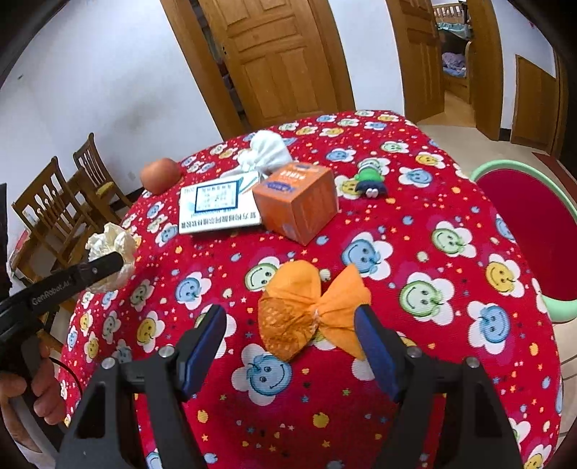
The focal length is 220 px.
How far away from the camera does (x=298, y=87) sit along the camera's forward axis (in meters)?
1.32

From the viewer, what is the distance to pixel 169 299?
17.7 centimetres

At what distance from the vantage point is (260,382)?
0.374 feet

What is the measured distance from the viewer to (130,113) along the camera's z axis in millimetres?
1183

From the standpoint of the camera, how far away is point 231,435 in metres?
0.09

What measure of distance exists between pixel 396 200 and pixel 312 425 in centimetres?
18.4

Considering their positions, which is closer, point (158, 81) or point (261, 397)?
point (261, 397)

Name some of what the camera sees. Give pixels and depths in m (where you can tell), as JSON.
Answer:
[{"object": "orange wrapper", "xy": [310, 310], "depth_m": 0.120}, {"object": "bin", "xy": [563, 307]}]

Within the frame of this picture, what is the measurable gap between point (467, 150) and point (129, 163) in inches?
111.57

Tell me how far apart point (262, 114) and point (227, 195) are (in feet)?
5.83

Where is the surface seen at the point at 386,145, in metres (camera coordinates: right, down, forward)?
(0.125, -0.135, 0.242)

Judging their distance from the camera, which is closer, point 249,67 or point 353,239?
point 353,239

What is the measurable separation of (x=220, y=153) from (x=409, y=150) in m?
0.32

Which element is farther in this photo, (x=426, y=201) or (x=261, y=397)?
(x=426, y=201)

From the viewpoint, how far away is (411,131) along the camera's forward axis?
0.26m

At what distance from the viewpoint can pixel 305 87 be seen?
4.285ft

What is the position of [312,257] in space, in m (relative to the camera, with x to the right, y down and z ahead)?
(0.018, 0.005, 0.164)

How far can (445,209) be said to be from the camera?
0.511 ft
